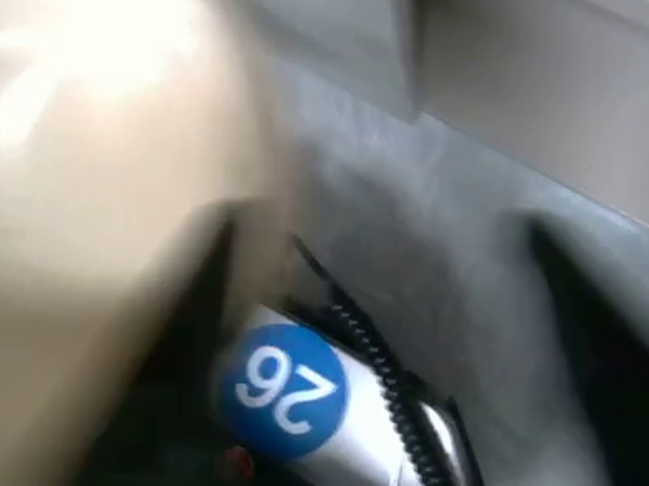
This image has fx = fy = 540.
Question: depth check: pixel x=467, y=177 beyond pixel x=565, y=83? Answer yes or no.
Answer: yes

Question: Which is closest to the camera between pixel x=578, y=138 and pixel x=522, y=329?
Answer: pixel x=578, y=138

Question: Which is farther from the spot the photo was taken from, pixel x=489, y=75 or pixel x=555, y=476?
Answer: pixel x=555, y=476

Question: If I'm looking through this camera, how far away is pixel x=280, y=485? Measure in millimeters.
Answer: 419 millimetres

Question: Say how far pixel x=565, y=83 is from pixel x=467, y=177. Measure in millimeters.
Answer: 186 millimetres

